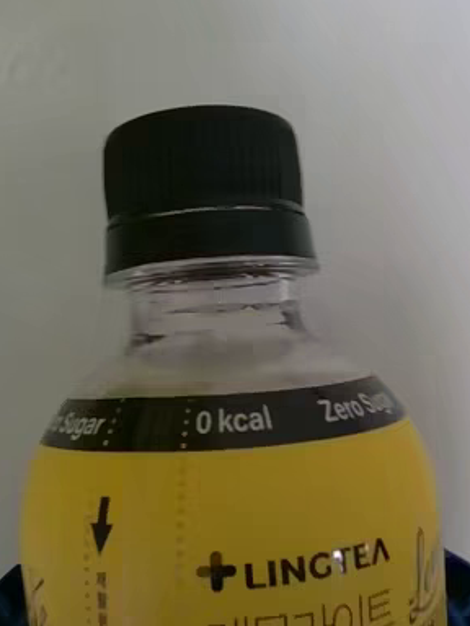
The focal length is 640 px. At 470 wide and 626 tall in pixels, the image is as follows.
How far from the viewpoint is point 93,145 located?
129 millimetres

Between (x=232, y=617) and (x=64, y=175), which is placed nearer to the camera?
(x=232, y=617)

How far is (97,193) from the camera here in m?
0.129

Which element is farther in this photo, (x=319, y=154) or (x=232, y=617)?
(x=319, y=154)

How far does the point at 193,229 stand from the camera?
0.099 m

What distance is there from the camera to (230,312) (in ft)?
0.339

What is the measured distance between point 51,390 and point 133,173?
0.049 m

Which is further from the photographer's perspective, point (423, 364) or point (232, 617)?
point (423, 364)

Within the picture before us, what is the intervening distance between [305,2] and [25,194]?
68 millimetres

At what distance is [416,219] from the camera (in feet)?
0.432

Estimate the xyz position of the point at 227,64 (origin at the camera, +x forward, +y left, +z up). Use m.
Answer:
(0.131, 0.001, 0.049)

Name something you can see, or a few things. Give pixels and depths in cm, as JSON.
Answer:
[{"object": "plastic bottle", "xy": [253, 602], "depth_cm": 7.9}]

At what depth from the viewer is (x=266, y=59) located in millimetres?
131

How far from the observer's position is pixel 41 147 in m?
0.129

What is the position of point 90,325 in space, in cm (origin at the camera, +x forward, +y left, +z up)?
(12.8, 2.9, -0.3)

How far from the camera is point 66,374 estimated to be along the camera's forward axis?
12.8 cm
